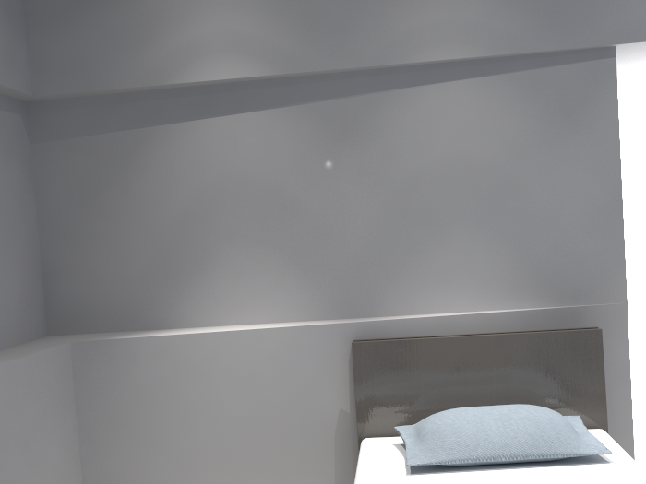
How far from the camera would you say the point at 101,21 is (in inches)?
144

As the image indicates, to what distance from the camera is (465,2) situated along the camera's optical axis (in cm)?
357

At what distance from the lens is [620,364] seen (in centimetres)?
358

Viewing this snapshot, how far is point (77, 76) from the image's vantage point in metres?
3.67

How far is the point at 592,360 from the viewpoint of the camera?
3.37 meters

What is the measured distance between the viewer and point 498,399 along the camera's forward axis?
3405 millimetres

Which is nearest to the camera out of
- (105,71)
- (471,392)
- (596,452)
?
(596,452)

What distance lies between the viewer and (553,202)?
3.60 metres

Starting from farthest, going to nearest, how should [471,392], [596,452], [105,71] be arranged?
[105,71] → [471,392] → [596,452]

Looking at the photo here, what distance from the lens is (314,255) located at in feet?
12.1

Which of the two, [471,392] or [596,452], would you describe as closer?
[596,452]

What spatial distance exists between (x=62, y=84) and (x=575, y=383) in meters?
2.57

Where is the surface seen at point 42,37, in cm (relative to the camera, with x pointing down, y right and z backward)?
(-91, -125, -368)

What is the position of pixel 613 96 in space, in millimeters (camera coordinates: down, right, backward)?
(-620, 1238, -3567)

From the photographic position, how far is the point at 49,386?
3309 mm

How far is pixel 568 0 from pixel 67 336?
2667mm

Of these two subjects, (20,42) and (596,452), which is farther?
(20,42)

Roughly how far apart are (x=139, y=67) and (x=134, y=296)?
1035mm

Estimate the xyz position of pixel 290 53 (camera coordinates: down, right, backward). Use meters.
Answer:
(-0.82, -0.14, -3.61)

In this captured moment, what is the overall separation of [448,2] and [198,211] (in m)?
1.42

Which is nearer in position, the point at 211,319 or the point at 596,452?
the point at 596,452

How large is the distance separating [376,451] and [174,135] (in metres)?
1.68

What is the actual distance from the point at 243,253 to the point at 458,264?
0.97m
